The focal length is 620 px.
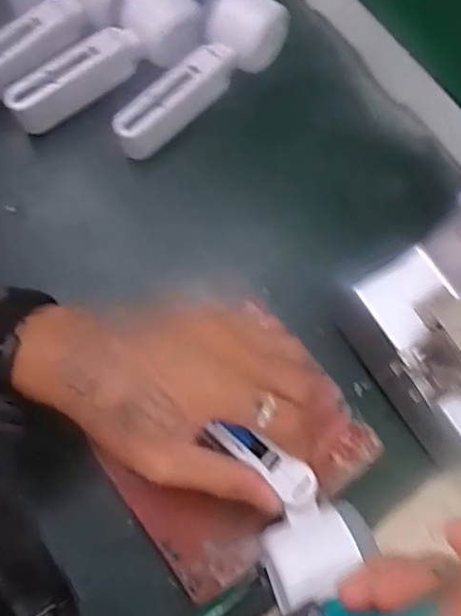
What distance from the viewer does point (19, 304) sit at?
0.354 meters

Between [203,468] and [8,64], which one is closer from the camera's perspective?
[203,468]

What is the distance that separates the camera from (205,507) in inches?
14.52

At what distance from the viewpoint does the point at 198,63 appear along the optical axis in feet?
1.477

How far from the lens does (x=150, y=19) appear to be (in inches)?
17.87

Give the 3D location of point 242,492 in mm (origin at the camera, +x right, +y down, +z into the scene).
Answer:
(7, 97, 330)

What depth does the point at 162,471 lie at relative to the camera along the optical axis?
32.6cm

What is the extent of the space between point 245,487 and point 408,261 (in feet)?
0.537

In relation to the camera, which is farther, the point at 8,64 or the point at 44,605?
the point at 44,605

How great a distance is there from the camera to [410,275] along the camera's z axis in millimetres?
372

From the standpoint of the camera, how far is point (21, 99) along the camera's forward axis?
0.447 m

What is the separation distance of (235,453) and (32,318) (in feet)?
0.439

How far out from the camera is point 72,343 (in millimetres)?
332

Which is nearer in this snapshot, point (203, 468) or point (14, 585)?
point (203, 468)

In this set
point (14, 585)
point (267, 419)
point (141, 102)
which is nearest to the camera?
point (267, 419)

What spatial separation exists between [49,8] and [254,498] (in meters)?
0.377

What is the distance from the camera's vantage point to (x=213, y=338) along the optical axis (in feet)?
1.087

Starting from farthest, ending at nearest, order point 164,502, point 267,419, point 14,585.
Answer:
point 14,585 → point 164,502 → point 267,419

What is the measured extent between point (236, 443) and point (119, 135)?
0.792ft

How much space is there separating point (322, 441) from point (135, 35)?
0.325 m

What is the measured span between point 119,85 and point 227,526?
330 millimetres

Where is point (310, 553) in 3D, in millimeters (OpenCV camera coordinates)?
(43, 132, 340)

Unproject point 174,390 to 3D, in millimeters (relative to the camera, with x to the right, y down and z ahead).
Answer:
(-28, 41, 311)
